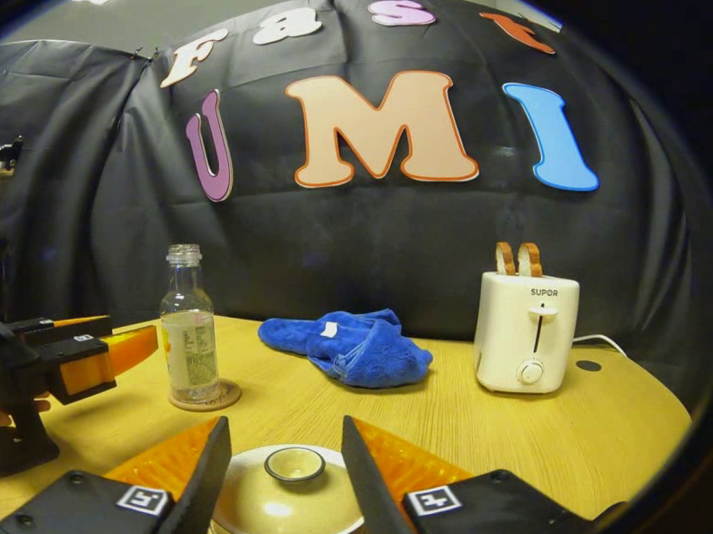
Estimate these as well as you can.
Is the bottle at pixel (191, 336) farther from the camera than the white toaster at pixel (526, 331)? no
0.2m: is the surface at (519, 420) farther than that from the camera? yes
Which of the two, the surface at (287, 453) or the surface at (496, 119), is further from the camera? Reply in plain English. That would be the surface at (496, 119).
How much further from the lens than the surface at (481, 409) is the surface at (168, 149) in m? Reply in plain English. The surface at (168, 149) is 0.407m farther back.
